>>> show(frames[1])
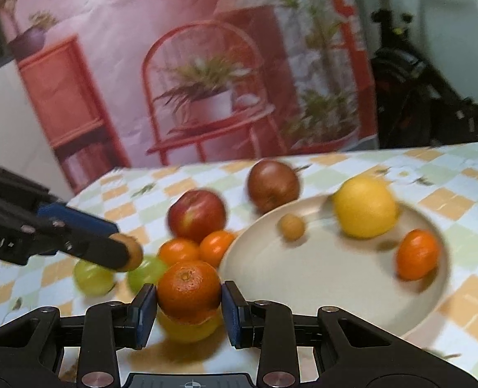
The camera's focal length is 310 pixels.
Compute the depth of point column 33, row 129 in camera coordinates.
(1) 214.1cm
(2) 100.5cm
2

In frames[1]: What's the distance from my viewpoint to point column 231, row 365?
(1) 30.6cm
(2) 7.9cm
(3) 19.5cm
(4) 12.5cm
3

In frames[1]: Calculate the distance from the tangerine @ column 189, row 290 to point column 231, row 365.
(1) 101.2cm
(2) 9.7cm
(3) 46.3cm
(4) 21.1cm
2

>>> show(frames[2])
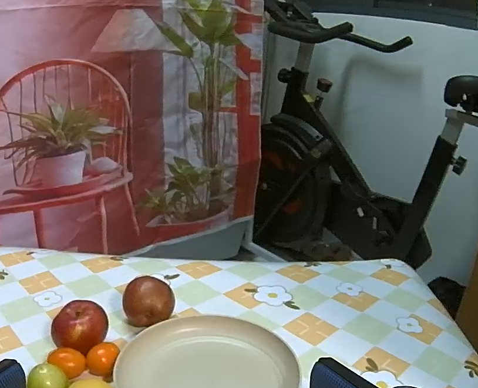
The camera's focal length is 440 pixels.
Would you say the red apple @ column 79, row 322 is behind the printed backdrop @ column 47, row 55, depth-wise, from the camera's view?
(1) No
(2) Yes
1

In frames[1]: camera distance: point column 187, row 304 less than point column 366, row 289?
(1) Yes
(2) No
1

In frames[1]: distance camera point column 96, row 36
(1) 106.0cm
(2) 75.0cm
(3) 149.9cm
2

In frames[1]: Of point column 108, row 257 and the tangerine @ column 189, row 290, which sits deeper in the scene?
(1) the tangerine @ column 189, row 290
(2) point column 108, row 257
2

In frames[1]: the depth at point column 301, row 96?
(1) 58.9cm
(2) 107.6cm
2

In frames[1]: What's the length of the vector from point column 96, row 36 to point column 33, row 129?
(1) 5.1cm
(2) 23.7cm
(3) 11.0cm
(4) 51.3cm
4

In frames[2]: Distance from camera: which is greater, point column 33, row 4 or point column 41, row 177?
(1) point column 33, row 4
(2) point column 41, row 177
2

